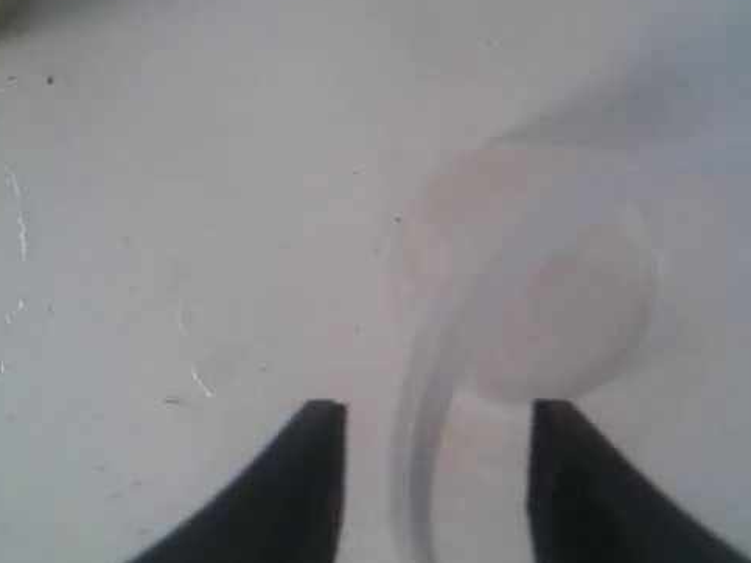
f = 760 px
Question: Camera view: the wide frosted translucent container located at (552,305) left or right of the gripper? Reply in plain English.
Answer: Right, I think.

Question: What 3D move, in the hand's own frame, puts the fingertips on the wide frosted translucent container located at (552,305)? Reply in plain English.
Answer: It's 39 mm right, 34 mm down and 121 mm forward.

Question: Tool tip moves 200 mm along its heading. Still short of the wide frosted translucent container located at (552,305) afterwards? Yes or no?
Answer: No.

